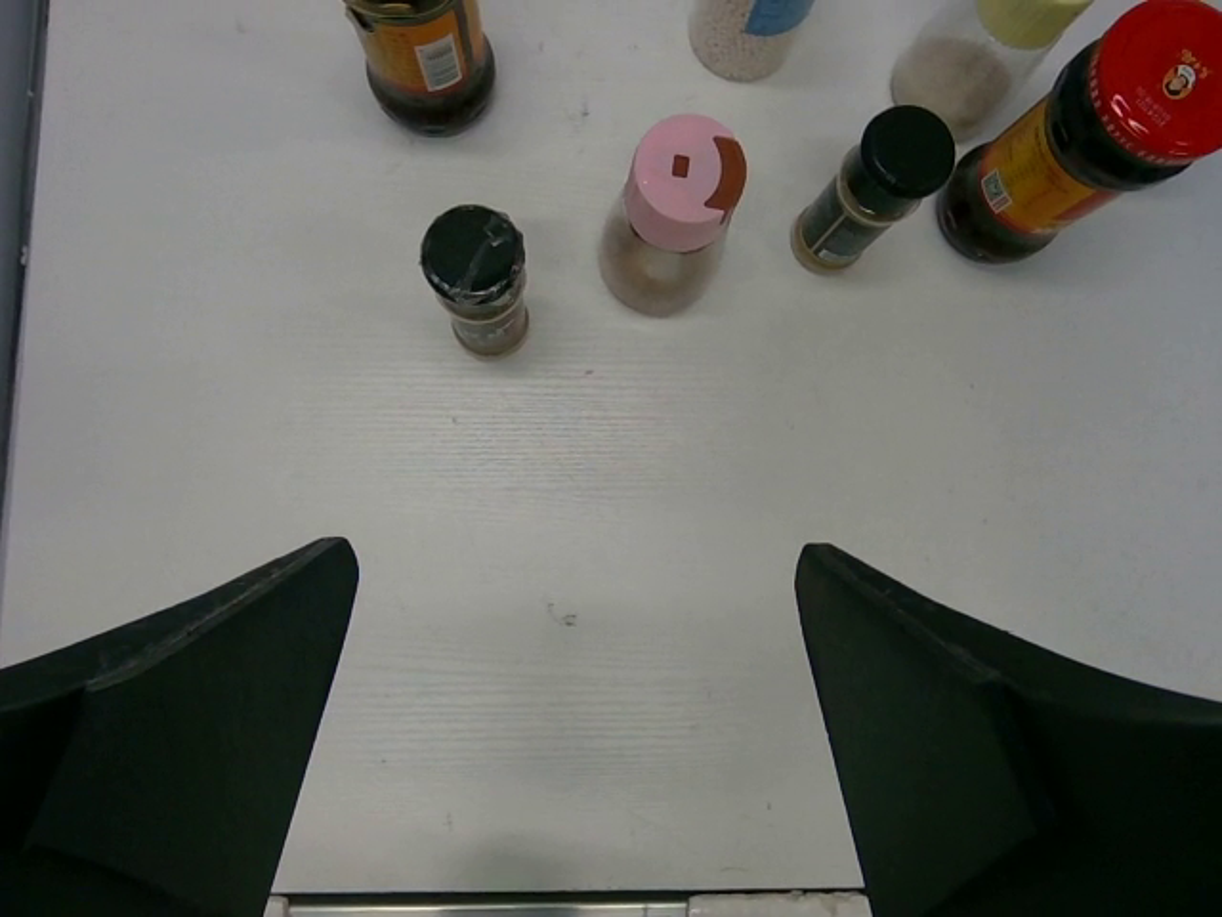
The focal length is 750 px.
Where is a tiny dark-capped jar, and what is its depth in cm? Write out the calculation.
Position in the image: (474, 277)
Edges: (426, 279), (526, 279)
Span in pixels = 526 - 426 = 100 px
Physical span ≈ 3.9 cm
Depth = focal length · physical span / span in pixels = 750 · 3.9 / 100 = 29.2 cm
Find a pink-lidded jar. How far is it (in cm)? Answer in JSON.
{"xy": [669, 213], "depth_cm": 29.5}
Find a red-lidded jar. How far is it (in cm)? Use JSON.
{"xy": [1089, 134], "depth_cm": 29.8}
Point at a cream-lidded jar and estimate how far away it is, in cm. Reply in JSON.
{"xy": [993, 35], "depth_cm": 34.1}
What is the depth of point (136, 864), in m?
0.081
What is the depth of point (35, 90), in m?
0.391
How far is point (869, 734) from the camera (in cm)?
11.0
